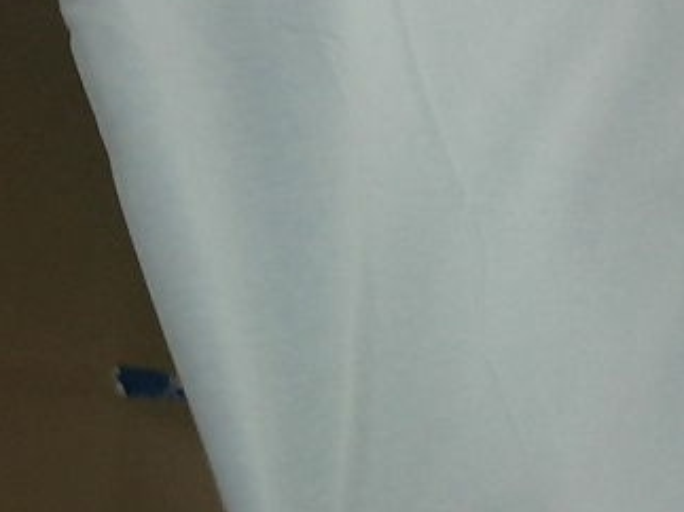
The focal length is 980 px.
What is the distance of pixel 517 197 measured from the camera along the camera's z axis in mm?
330

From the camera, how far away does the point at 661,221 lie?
0.363 meters

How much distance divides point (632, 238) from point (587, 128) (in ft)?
0.137

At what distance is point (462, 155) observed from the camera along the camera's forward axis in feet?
1.048

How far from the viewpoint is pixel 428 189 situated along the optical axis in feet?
1.018

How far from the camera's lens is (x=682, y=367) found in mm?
357

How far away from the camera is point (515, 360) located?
0.318 m

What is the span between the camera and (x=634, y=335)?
34.9cm

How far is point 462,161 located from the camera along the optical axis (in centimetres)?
31.9

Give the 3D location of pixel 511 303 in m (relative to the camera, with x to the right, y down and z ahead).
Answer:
(0.053, 0.015, 0.322)

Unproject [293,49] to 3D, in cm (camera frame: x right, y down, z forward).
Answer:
(-1.4, -6.0, 28.8)

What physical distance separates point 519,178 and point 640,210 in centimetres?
5.5

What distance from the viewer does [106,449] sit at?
32.7 centimetres

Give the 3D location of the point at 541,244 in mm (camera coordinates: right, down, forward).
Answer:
(65, -4, 334)

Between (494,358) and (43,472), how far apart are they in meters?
0.151

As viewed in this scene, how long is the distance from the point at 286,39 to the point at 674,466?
0.193m
